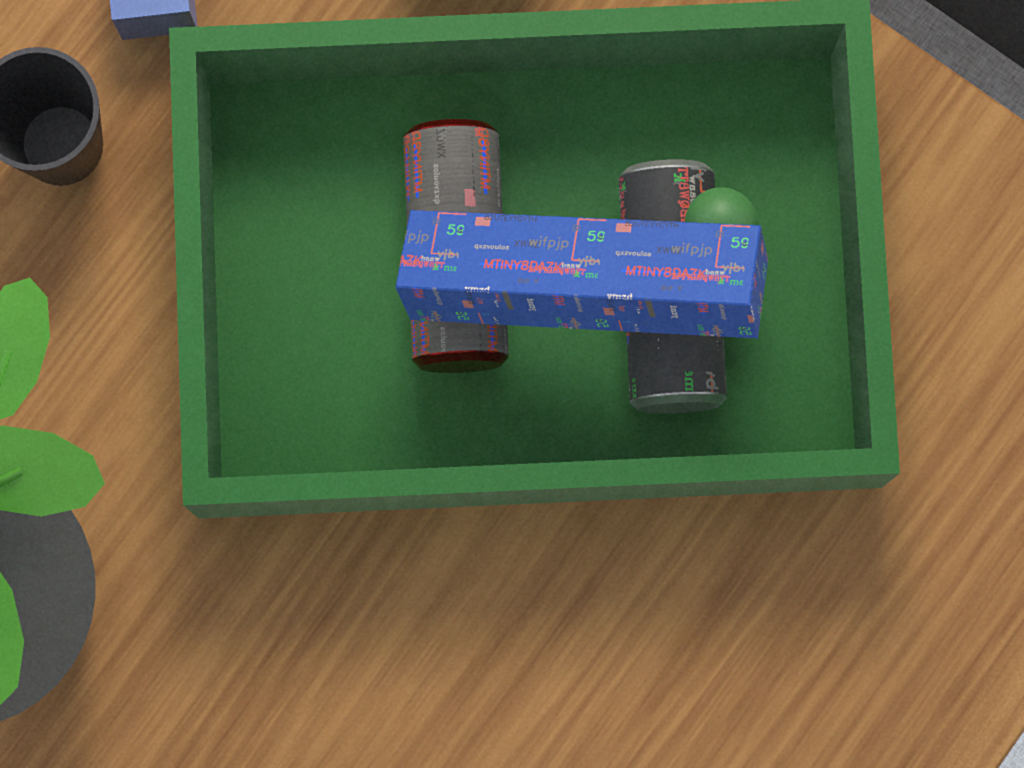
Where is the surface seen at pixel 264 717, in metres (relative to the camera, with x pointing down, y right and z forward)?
(0.183, -0.136, 1.561)

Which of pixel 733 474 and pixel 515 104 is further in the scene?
pixel 515 104

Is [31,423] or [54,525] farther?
[31,423]

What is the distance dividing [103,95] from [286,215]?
12.6 centimetres

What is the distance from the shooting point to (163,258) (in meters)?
1.60

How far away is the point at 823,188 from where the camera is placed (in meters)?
1.60

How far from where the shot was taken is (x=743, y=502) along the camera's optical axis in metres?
1.58

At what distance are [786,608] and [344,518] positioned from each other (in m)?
0.25

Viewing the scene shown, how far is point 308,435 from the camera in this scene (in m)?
1.58

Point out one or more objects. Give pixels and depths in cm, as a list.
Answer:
- box (584,273): 147.6 cm

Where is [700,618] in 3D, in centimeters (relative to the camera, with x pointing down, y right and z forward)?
(13.0, 10.4, 156.8)

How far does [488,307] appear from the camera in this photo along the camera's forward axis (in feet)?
4.92

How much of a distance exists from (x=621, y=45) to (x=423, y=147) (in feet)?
0.40

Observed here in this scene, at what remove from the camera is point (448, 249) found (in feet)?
4.91

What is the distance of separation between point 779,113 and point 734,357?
0.466ft

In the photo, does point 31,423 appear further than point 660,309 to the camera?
Yes

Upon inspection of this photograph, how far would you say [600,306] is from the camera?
147.7cm

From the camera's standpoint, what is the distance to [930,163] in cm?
160.4
